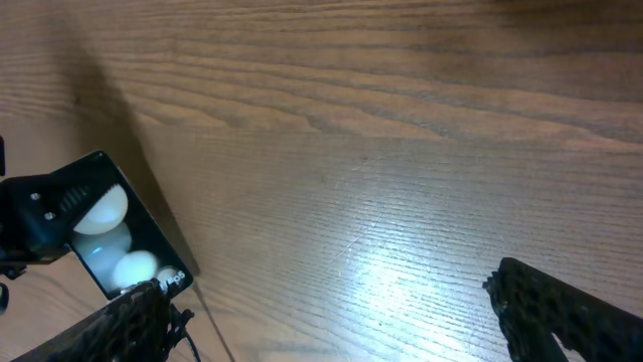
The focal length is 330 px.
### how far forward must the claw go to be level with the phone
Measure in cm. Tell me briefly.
Around 18.1 centimetres to go.

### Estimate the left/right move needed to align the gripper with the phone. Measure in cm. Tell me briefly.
Something like 18.8 centimetres left.

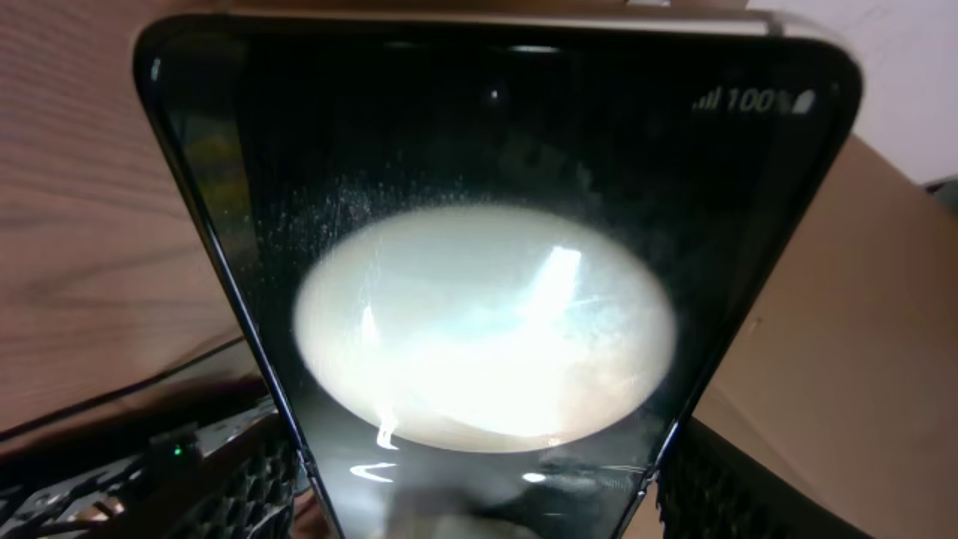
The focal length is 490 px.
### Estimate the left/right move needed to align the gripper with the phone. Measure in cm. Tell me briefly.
Something like 0.3 centimetres right.

